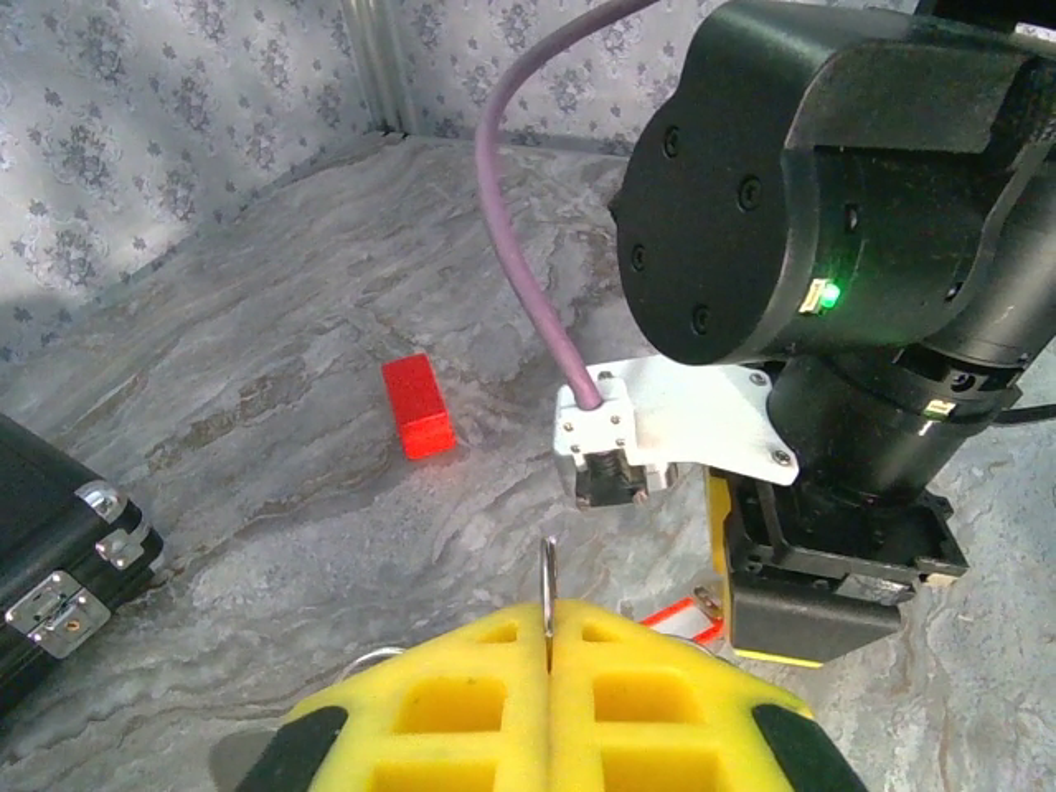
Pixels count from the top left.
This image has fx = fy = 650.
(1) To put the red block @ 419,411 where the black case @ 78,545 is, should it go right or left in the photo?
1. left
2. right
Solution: 1. left
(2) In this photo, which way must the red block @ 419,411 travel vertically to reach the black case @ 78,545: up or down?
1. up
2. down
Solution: 2. down
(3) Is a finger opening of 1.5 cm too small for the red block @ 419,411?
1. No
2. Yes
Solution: 2. Yes
